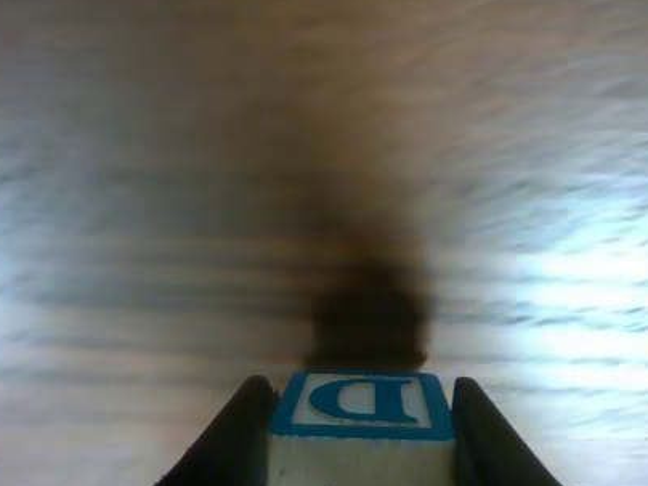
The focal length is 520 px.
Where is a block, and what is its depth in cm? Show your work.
Pixel: (360, 449)
Opposite edges: (270, 438), (454, 438)
Apparent size = 454 − 270 = 184 px
Actual size ≈ 2.7 cm
Depth = focal length × actual size / apparent size = 520 × 2.7 / 184 = 7.6 cm
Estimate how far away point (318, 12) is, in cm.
7.2
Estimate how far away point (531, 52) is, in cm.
7.5
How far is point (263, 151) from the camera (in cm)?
8.3
